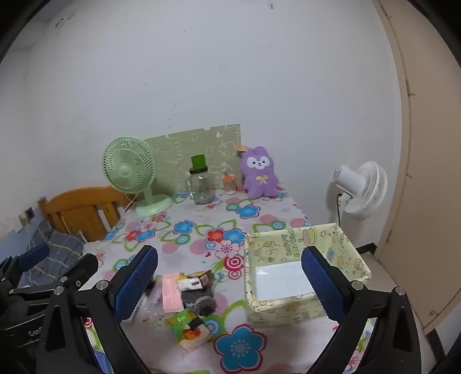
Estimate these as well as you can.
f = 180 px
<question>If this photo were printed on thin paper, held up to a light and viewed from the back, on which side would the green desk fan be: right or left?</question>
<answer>right</answer>
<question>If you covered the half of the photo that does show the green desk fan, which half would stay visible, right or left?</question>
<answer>right</answer>
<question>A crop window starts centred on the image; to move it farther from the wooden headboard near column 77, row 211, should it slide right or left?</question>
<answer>right</answer>
